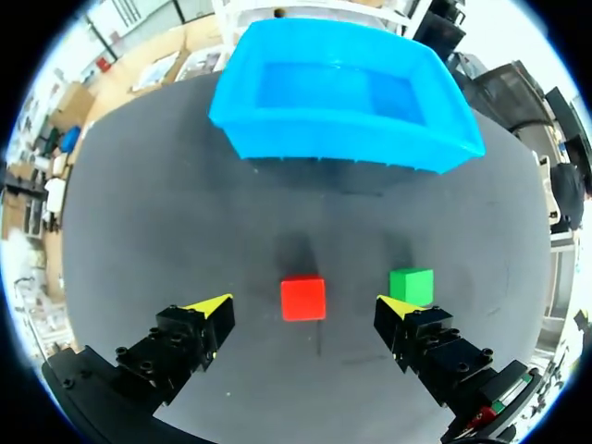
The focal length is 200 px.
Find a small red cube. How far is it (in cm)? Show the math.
Position in the image: (302, 291)
Opposite edges: (281, 298), (325, 298)
Apparent size = 325 - 281 = 44 px
Actual size: about 3.0 cm
Distance from the camera = focal length * actual size / apparent size = 200 * 3.0 / 44 = 13.6 cm
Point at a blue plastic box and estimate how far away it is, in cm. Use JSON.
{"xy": [309, 87], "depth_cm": 18.2}
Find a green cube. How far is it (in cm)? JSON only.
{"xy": [412, 284], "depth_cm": 13.5}
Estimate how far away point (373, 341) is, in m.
0.15
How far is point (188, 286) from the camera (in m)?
0.15
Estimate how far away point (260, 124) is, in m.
0.12
